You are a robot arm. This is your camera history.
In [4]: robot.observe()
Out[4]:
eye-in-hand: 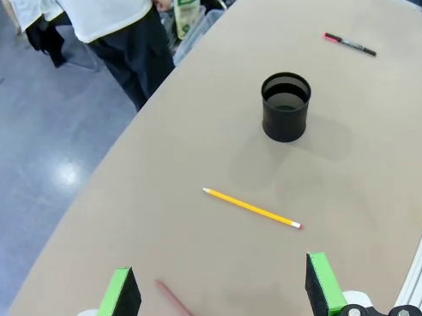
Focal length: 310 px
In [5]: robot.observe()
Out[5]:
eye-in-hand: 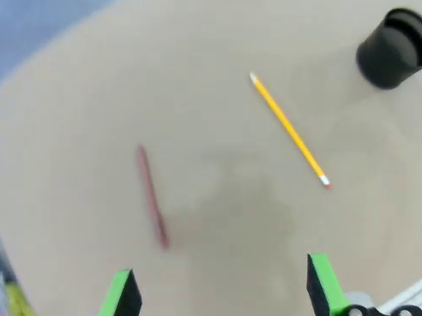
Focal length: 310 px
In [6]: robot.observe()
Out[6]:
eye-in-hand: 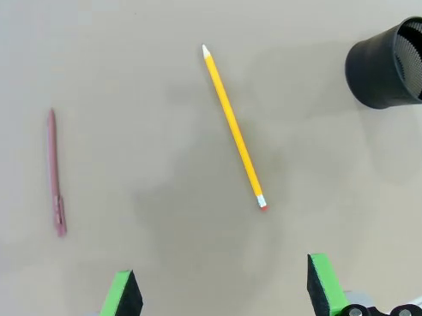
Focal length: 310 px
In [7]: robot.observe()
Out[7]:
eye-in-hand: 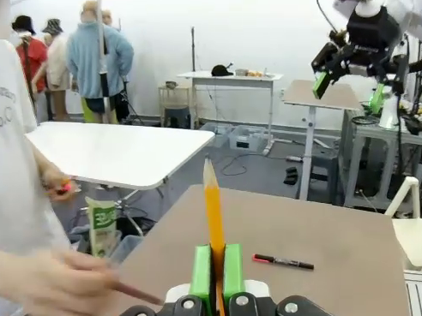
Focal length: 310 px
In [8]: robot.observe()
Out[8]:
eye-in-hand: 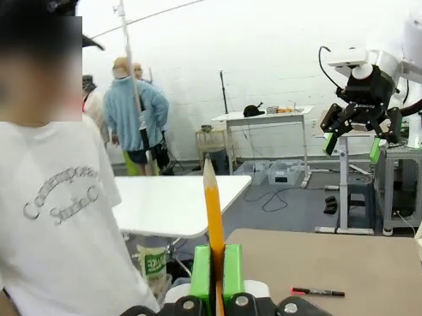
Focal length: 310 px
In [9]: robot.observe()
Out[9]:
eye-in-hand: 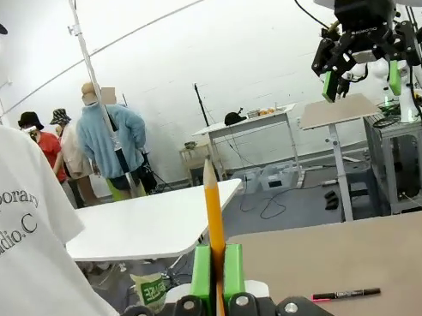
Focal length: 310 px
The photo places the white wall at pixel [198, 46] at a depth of 161 in.
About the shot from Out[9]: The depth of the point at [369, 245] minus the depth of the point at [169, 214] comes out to -24 in.
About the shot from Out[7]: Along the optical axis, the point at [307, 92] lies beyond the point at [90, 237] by 28 in.
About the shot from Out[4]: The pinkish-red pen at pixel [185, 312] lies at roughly 18 in from the camera.
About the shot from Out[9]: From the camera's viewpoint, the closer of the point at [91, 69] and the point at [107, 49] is the point at [91, 69].
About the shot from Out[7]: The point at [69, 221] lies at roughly 90 in from the camera.
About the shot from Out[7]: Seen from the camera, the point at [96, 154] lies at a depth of 48 in.
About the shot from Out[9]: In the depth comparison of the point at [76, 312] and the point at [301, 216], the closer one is the point at [76, 312].
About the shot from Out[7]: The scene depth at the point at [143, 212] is 99 in.
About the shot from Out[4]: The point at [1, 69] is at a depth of 99 in.
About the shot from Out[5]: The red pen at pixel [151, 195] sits 16 in from the camera.
